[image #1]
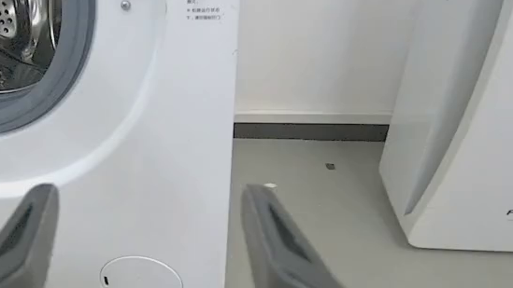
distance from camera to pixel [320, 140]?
1.107 meters
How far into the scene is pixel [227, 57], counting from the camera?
0.428 meters
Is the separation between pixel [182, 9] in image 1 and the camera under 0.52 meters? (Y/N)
Y
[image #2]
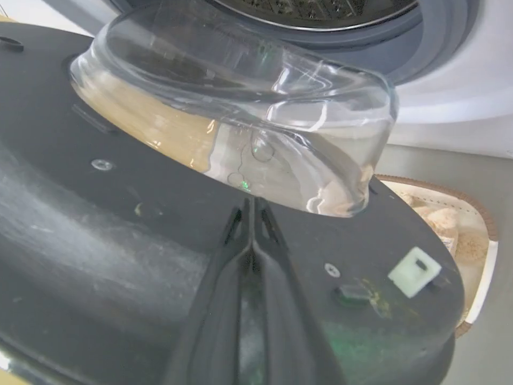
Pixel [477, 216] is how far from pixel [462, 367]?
0.307 meters
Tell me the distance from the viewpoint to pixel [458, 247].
0.411 meters
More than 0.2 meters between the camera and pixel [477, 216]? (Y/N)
Y
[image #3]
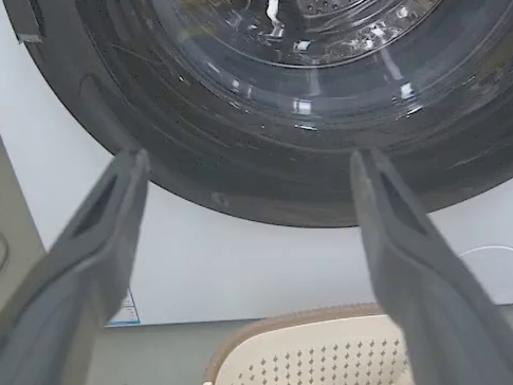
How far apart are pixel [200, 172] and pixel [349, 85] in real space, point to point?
0.163 meters
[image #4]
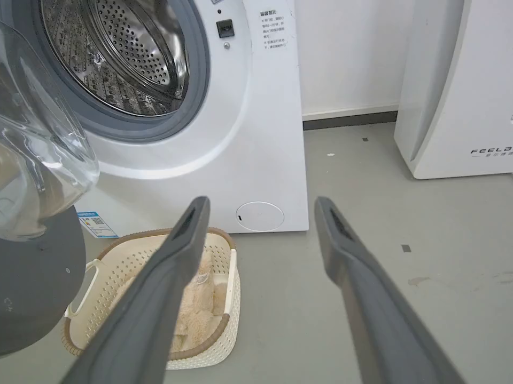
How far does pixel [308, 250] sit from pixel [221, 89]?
0.418 meters
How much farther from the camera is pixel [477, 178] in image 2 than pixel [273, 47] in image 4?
0.123 meters
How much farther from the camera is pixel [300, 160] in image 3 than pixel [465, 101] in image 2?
0.193 meters
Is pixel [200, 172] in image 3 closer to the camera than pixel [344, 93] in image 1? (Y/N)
Y
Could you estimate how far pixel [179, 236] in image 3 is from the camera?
0.573 meters
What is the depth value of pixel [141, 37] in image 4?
0.725 meters
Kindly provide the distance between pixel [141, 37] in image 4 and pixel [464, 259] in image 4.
0.978 meters
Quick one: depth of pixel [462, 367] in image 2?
0.473 meters
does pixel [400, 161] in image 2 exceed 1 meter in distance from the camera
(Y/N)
N
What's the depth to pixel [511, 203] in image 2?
0.449 meters
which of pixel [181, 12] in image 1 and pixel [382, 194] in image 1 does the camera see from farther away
pixel [382, 194] in image 1
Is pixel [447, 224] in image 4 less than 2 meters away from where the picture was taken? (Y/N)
Y
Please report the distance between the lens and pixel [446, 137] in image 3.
0.453 meters
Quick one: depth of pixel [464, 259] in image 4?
0.558 meters
